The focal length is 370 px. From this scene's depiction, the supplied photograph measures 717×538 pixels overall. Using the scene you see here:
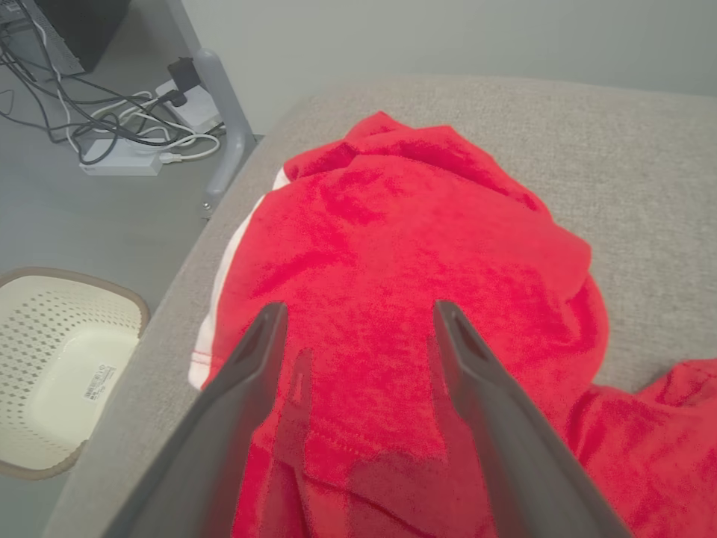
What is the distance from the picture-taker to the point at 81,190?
35.23 inches

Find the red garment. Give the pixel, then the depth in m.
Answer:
[413, 254], 0.140 m

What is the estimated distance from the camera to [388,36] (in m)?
0.510

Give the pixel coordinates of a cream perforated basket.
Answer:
(30, 366)

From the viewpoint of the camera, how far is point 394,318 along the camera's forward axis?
130mm

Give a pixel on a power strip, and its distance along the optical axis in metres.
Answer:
[122,141], 0.938 metres

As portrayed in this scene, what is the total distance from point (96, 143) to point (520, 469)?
3.925 feet

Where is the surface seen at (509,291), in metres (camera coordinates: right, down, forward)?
(0.053, 0.008, 0.128)

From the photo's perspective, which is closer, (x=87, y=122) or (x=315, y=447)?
(x=315, y=447)

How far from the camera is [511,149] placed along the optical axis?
226 mm

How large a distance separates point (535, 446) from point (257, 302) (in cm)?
11.9

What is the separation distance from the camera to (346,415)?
0.118m

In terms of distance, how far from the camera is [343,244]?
15.2 cm

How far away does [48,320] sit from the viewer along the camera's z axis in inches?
23.60

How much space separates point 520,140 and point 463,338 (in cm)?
18.9

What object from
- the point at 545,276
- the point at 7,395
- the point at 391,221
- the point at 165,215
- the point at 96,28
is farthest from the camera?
the point at 96,28

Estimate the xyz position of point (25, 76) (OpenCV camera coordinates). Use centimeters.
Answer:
(-95.0, -55.1, 104.2)

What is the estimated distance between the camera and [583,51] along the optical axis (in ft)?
1.503

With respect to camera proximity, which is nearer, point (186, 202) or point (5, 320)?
point (5, 320)

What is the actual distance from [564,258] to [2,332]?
2.463 ft
